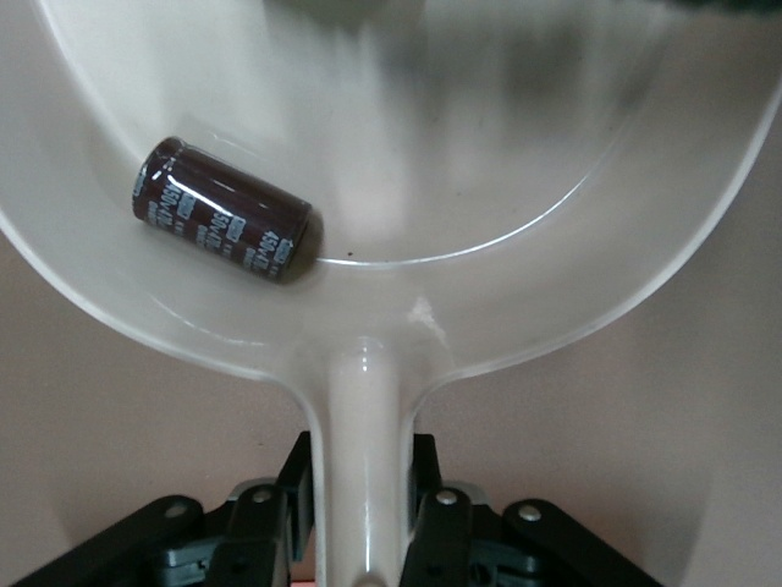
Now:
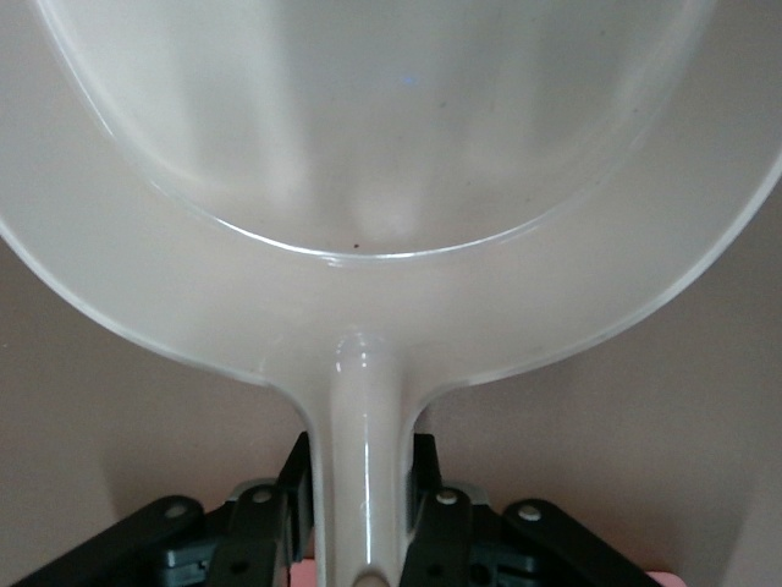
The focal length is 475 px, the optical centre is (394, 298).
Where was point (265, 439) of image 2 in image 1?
[220, 466]
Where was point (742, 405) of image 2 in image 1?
[697, 410]
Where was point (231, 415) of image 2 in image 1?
[183, 444]
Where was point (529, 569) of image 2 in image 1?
on the gripper
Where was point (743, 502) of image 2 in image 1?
[701, 500]
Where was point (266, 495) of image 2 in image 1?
on the gripper
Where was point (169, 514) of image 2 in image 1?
on the gripper
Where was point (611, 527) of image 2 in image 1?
hidden
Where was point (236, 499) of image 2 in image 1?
on the gripper
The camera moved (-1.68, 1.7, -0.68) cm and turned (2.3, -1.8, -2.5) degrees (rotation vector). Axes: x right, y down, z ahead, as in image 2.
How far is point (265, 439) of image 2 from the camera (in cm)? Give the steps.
Same point in image 1: (220, 466)
Lens distortion: small
Without the rotation = (220, 466) rotated by (-2.3, 1.8, 2.5) degrees = (227, 478)
Parallax in y = 478 - 439 = 39 px
Pixels from centre = 478 - 298 = 180 px
Depth = (focal length × move down - pixels from centre × move ahead) / parallax = (475 × 1.7 - 180 × (-0.68)) / 39 = (807.5 - (-122.4)) / 39 = 929.9 / 39 = 23.8 cm
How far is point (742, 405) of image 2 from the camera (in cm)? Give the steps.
Same point in image 1: (697, 410)
Lens distortion: small
Without the rotation = (697, 410) rotated by (-2.3, 1.8, 2.5) degrees = (716, 447)
Parallax in y = 447 - 405 = 42 px
Pixels from centre = 447 - 298 = 149 px
Depth = (focal length × move down - pixels from centre × move ahead) / parallax = (475 × 1.7 - 149 × (-0.68)) / 42 = (807.5 - (-101.32)) / 42 = 908.82 / 42 = 21.6 cm
